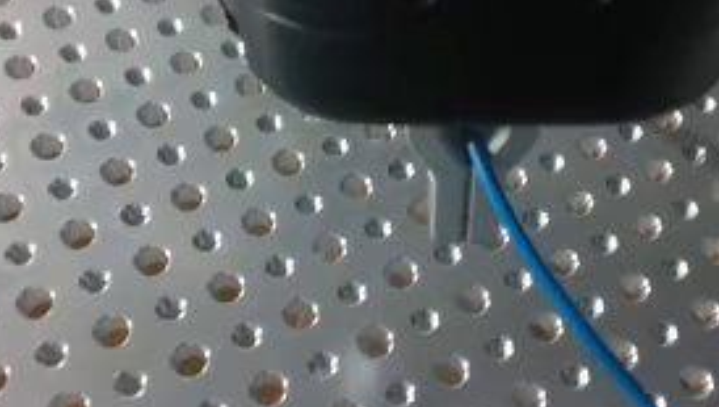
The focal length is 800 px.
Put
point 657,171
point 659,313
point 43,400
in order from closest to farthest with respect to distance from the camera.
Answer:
point 43,400
point 659,313
point 657,171

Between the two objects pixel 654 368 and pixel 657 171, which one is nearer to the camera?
pixel 654 368

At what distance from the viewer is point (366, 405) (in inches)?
7.62

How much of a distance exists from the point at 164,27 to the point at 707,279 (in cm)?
17.4

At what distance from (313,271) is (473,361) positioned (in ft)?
0.154

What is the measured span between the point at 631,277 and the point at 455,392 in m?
0.060

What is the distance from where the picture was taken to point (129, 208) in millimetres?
214

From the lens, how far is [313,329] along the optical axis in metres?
0.202

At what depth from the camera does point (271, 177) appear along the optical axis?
8.69 inches

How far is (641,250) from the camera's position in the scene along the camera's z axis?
21.8 centimetres

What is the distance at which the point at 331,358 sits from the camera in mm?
199

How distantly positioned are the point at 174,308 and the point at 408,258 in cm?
6.1

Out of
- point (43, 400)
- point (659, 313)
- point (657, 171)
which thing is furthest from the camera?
point (657, 171)

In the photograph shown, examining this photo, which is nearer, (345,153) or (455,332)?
(455,332)

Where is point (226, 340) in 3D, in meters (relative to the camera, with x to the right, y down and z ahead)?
(-0.032, 0.033, 0.199)

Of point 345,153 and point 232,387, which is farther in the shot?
point 345,153

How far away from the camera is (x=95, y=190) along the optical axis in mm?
215

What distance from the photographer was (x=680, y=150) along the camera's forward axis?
23.5 cm

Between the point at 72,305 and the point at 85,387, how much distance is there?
0.82 inches

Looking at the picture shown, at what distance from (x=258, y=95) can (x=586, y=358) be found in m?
0.117

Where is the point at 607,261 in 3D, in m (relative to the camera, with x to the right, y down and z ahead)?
(0.068, 0.016, 0.216)

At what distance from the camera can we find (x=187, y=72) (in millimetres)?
235

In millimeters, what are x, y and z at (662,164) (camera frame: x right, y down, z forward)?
(90, -12, 233)
